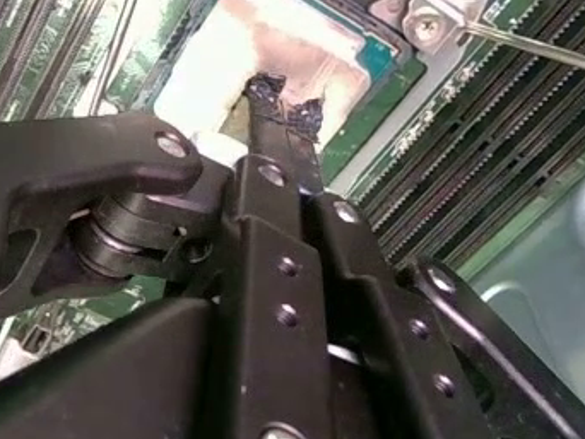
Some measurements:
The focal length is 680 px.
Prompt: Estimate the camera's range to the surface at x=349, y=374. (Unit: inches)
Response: The camera is 3.7 inches from the surface at x=349, y=374.

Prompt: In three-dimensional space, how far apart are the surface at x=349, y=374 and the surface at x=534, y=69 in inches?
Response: Estimated: 4.4 inches.

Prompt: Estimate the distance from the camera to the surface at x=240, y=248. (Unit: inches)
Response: Estimated at 3.7 inches.

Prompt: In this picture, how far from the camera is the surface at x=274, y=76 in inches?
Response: Roughly 6.5 inches.

